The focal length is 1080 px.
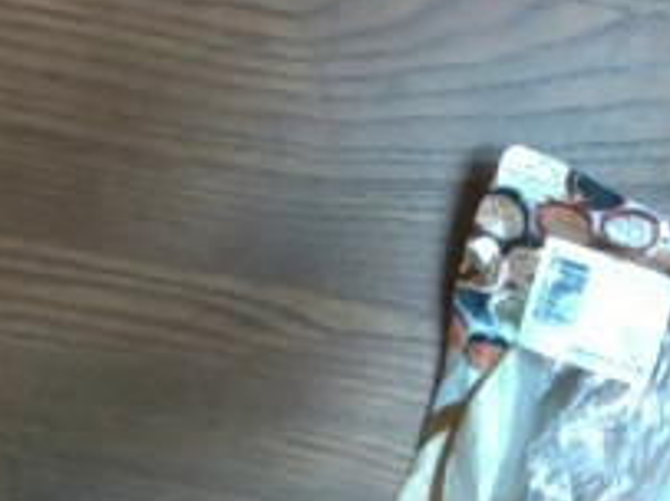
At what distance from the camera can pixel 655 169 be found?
0.39m

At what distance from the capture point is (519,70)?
0.39 m

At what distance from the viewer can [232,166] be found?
39.2 centimetres

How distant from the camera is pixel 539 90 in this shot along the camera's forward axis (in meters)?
0.39

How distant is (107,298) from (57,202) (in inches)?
1.52

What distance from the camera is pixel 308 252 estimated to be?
394 millimetres

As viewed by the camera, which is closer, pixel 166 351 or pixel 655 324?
pixel 655 324

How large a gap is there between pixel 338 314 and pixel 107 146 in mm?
103

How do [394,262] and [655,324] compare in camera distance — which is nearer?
[655,324]

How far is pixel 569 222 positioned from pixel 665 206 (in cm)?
5.4

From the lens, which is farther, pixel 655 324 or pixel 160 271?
pixel 160 271

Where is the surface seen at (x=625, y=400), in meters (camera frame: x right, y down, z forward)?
(0.101, 0.052, 0.368)

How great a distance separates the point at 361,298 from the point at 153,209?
82 millimetres

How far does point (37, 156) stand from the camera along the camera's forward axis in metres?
0.39

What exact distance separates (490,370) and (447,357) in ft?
0.08

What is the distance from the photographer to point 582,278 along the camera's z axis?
1.189 feet

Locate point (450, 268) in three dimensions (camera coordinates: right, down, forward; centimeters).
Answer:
(4.3, 0.7, 39.5)

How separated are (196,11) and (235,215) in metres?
0.07

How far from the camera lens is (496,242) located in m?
0.37

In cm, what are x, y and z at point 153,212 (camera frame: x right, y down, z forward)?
(-6.5, -1.4, 39.3)

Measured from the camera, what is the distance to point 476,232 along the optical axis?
1.205 ft
